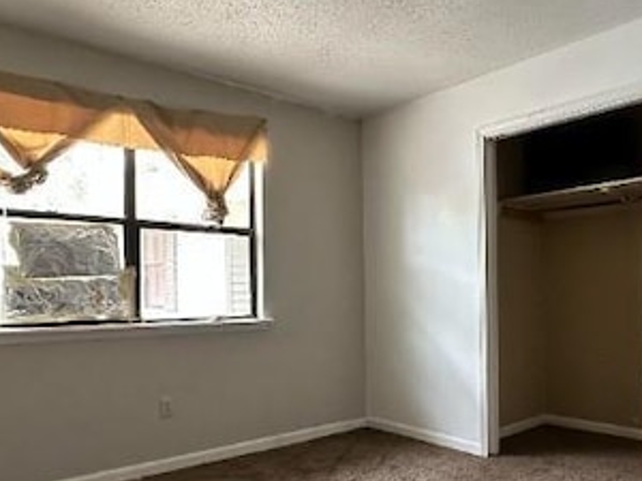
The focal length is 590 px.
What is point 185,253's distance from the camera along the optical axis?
12.3ft

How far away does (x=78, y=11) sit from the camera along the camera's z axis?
303 cm

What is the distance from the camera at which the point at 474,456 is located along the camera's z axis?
345 centimetres

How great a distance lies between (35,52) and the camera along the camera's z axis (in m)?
3.28

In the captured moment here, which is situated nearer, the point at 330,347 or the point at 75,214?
the point at 75,214

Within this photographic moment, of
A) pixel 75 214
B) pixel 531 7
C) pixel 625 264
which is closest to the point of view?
pixel 531 7

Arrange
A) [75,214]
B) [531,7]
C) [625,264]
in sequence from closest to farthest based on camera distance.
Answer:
[531,7] < [75,214] < [625,264]

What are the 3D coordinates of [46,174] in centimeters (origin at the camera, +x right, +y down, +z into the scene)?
(-134, -31, 321)

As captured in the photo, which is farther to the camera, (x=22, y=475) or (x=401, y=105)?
(x=401, y=105)

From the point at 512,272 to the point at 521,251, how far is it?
202 mm

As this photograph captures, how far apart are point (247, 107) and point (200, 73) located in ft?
1.16

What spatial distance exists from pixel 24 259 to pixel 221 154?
1.23 m

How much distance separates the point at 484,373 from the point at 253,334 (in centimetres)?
148

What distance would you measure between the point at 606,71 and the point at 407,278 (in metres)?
1.79

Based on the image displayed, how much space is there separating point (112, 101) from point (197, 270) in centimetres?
105

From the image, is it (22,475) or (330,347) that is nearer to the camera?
(22,475)

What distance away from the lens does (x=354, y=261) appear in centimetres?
438

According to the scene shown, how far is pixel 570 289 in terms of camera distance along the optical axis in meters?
4.29

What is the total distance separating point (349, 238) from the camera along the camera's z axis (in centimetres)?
438

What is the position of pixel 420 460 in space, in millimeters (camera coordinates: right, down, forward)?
(609, 1333, 3409)

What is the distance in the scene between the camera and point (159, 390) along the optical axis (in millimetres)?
3448

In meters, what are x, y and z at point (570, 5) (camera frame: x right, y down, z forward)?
(1.16, -1.07, 2.73)

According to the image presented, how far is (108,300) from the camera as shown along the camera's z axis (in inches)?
134
